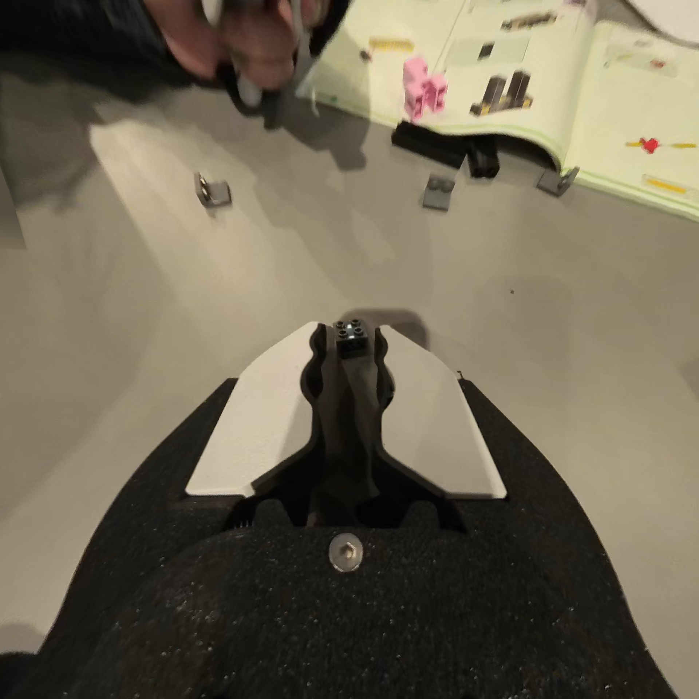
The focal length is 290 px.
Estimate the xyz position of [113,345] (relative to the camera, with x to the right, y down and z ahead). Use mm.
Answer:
(-121, -2, 150)

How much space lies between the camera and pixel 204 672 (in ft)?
0.124

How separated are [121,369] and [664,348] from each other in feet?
0.934

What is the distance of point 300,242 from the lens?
172 millimetres

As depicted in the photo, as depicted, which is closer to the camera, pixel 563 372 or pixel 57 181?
pixel 563 372

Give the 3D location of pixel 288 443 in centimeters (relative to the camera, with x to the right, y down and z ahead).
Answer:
(-1.5, 2.3, 7.2)

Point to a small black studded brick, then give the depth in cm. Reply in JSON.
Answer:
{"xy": [350, 338], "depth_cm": 14.5}

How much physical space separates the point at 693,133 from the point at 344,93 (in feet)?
0.808

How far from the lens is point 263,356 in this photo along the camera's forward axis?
0.341 feet

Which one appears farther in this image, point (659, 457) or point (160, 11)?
point (160, 11)

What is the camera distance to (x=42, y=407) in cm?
14.0

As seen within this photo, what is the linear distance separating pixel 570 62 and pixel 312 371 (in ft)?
0.947

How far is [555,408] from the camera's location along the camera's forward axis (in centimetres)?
14.7

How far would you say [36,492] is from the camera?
129mm

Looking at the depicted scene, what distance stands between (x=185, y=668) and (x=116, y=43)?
304mm

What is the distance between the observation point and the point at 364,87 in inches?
8.35

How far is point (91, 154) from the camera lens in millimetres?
186

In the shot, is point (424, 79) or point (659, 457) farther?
point (424, 79)

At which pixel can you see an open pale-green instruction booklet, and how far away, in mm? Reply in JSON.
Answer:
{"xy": [567, 75], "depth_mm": 202}
